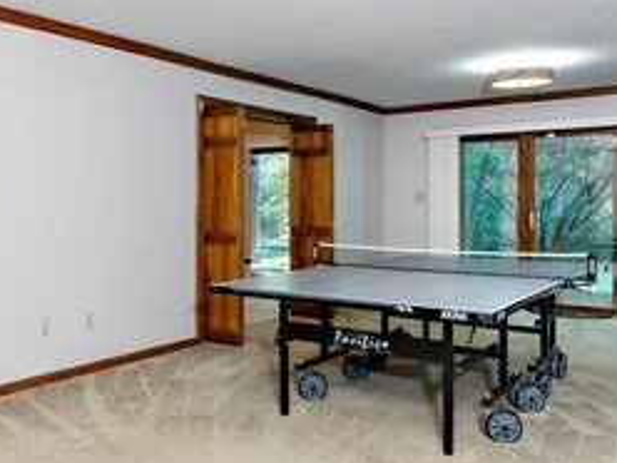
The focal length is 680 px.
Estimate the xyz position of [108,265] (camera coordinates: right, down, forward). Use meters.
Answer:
(-1.48, 0.25, 4.82)

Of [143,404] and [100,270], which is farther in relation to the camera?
[100,270]

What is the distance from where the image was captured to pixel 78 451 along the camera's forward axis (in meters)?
3.20

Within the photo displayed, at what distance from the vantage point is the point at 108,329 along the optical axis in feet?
15.8

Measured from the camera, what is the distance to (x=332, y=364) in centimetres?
528

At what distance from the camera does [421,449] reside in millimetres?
3449

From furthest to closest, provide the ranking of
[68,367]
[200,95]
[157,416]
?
[200,95] > [68,367] > [157,416]

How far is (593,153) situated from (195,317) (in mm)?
4738

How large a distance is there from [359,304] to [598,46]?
345 centimetres

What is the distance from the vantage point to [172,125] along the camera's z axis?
17.7 feet

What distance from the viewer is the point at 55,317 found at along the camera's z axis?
4.39 metres

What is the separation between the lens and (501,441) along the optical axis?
3583mm

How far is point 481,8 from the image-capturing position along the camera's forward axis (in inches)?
177

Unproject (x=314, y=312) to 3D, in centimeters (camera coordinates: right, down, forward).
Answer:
(2, 87, 742)

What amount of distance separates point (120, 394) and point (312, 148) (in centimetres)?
384

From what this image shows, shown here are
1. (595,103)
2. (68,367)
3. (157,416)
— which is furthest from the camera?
(595,103)

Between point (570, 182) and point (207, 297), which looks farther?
point (570, 182)

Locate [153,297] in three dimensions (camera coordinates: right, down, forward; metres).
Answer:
(-1.25, 0.52, 5.24)

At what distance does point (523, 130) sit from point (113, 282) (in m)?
5.08

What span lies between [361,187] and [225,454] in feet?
17.6

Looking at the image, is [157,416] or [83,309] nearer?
[157,416]

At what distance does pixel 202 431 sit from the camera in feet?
11.7

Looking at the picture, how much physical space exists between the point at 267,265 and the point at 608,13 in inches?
281
